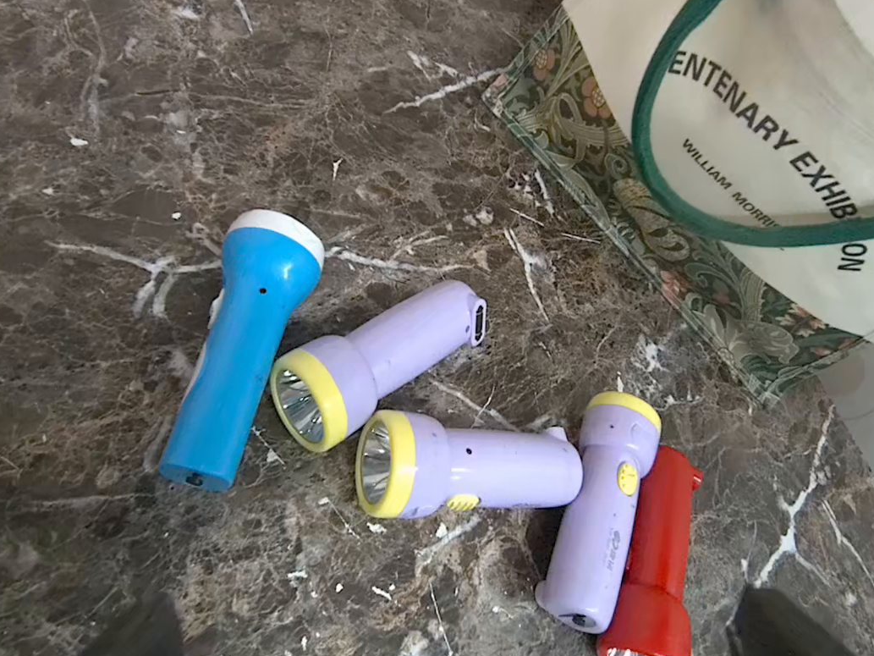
Query: For someone facing the camera, would it be right to tell them the red flashlight at column 646, row 638 is on their left compared to the blue flashlight at column 269, row 250?
A: yes
B: no
Result: A
Query: Along the camera's left-right direction, which way would the red flashlight at column 646, row 638 have to move to get closer to the blue flashlight at column 269, row 250: left or right?
A: right
B: left
Result: B
Query: Dragging the lilac flashlight at column 618, row 441 to the left in the image: toward the centre or away from the centre?
A: toward the centre
B: away from the centre
Result: A
